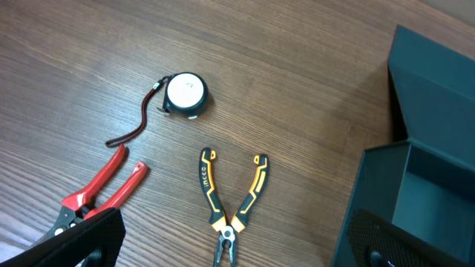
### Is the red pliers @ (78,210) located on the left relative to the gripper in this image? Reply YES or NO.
YES

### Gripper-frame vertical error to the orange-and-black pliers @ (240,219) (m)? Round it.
It's 0.15 metres down.

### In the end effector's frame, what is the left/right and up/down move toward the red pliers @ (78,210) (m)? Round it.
Shift 0.18 metres left and 0.13 metres down.

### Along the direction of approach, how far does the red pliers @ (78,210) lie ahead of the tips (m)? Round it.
0.14 metres in the pointing direction.

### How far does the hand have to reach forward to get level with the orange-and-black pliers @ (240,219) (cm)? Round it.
15 centimetres more.

